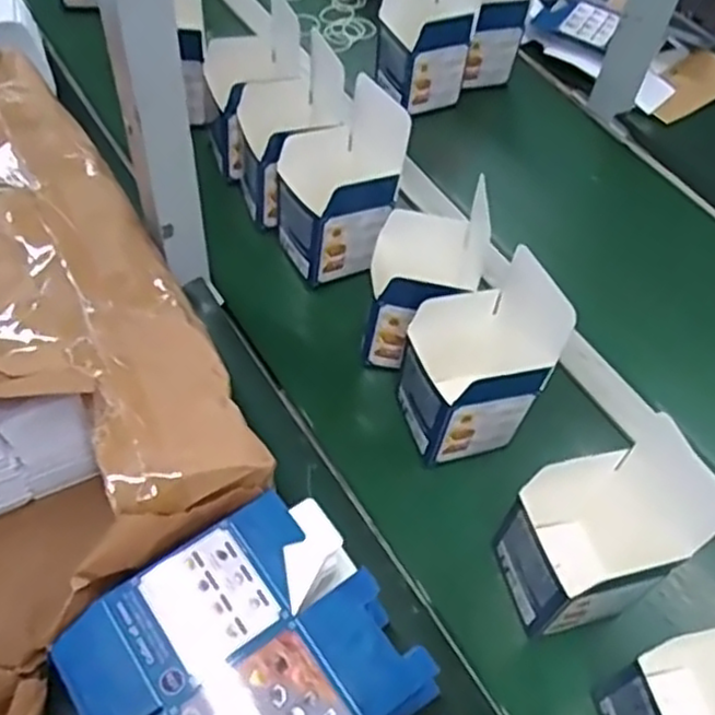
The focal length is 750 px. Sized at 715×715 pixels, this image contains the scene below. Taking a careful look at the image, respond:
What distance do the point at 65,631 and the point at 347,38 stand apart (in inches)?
31.33

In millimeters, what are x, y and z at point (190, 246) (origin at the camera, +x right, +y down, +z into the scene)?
(-151, -101, 679)

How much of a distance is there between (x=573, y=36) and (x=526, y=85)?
3.56 inches

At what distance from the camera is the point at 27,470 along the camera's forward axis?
558mm

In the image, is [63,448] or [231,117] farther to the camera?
[231,117]

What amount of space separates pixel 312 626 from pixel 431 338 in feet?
0.86

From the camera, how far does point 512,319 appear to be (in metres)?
0.64

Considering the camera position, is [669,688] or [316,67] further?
[316,67]

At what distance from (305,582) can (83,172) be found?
41.3 cm

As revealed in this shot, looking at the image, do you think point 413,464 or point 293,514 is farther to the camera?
point 413,464

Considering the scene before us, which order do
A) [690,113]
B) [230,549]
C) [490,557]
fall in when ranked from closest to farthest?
[230,549] → [490,557] → [690,113]

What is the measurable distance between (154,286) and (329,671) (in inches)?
12.98

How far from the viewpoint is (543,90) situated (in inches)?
36.82

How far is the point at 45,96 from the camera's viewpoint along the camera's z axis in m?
0.69

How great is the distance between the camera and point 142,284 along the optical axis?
2.003ft

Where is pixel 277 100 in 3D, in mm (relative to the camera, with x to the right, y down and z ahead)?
(-80, -257, 747)

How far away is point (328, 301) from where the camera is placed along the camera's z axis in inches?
29.44

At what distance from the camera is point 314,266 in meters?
0.72

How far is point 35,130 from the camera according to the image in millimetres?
668

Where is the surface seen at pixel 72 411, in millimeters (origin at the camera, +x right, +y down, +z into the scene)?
(-209, 40, 549)

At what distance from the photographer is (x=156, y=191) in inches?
24.31

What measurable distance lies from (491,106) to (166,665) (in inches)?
28.87

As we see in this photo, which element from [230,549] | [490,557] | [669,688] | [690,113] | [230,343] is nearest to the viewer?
[230,549]
